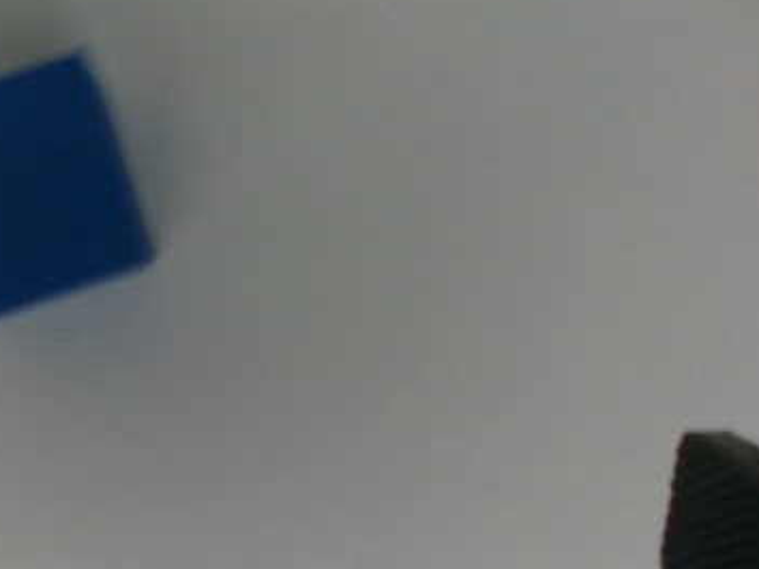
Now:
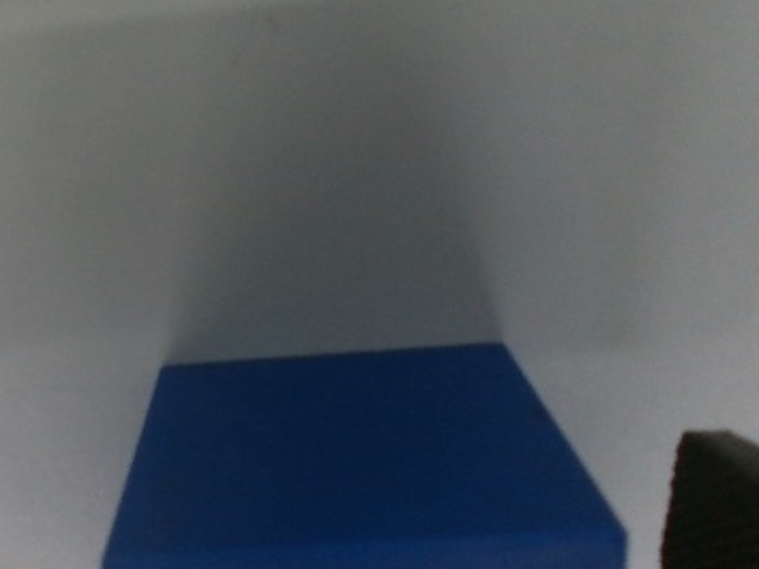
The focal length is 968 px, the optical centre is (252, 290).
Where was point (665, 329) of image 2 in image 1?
[213, 81]
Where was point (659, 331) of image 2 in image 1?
[210, 83]
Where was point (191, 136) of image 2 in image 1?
out of view
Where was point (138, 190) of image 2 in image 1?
out of view
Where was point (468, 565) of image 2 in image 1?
[49, 127]
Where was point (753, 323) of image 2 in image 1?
[258, 66]
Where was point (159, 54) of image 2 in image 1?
out of view
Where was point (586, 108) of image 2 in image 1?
out of view
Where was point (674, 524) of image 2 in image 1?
on the gripper
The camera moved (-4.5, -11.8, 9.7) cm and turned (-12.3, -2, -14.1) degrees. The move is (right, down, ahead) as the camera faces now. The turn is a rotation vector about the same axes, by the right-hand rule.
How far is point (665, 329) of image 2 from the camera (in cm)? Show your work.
Match in image 1: (213, 81)
Lens distortion: small
With the camera's turn undone = (213, 81) rotated by (12.3, 2, 14.1) degrees = (328, -148)
Shift in y = -148 - 329 = -477 px
Pixels from centre = -148 - 290 = -438 px
Depth = (focal length · move down - pixels from centre · move ahead) / shift = (968 · (-11.8) - (-438) · 9.7) / (-477) = (-11422.4 - (-4248.6)) / (-477) = -7173.8 / (-477) = 15.0 cm
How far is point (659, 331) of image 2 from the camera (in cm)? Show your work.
Match in image 1: (210, 83)
Lens distortion: small
With the camera's turn undone = (210, 83) rotated by (12.3, 2, 14.1) degrees = (324, -146)
Shift in y = -146 - 331 = -477 px
Pixels from centre = -146 - 290 = -436 px
Depth = (focal length · move down - pixels from centre · move ahead) / shift = (968 · (-11.8) - (-436) · 9.7) / (-477) = (-11422.4 - (-4229.2)) / (-477) = -7193.2 / (-477) = 15.1 cm
